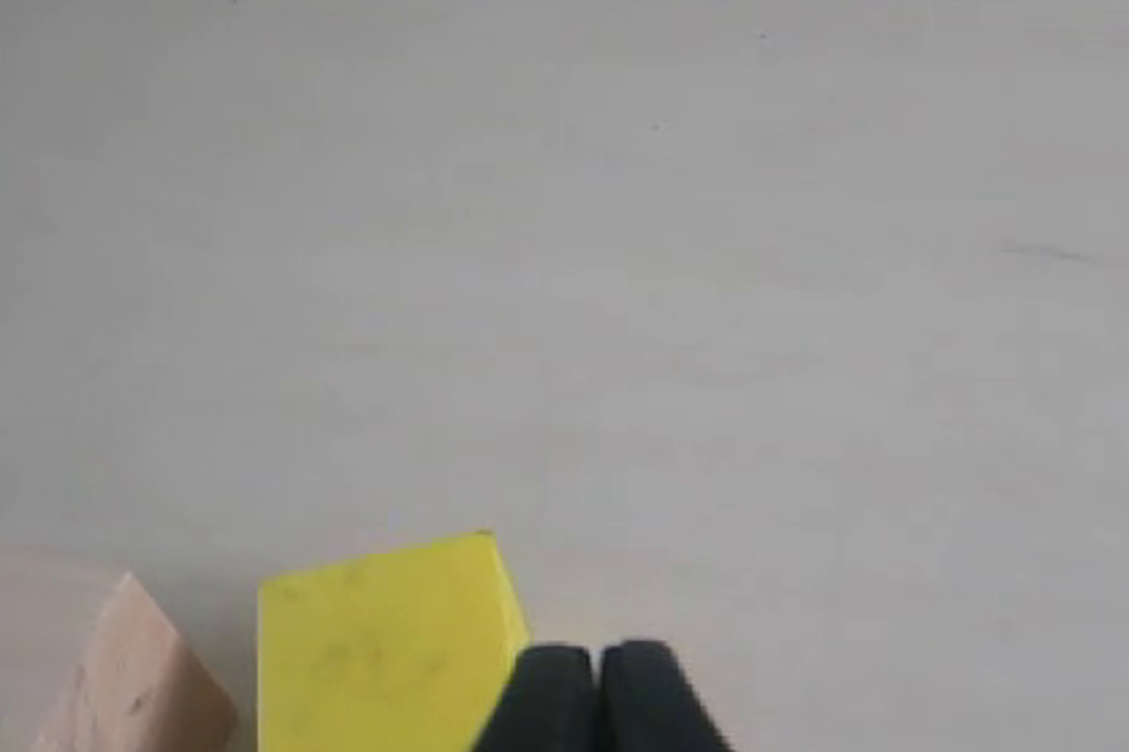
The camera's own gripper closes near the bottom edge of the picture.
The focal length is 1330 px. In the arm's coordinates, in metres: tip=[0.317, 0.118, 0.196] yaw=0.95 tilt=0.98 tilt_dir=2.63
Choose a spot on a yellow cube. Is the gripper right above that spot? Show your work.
Yellow cube: pixel (386, 652)
Going straight down, the gripper lands: below the picture
Offset right in the picture ≈ -0.071 m
Offset up in the picture ≈ 0.084 m
Picture right, in the arm's axes = (cos(yaw), sin(yaw)) = (cos(0.95), sin(0.95)) = (0.582, 0.813)
Picture up, in the arm's axes = (-sin(yaw), cos(yaw)) = (-0.813, 0.582)
Move = offset right × picture right + offset up × picture up = -0.071 × (0.582, 0.813) + 0.084 × (-0.813, 0.582) = (-0.110, -0.009) m
Goal = tip + move = (0.317, 0.118) + (-0.110, -0.009) = (0.207, 0.109) m
Distance to move = √((-0.110)² + (-0.009)²) = 0.110 m
Lined up (within 0.02 m)? 0.110 ≥ 0.02, so no
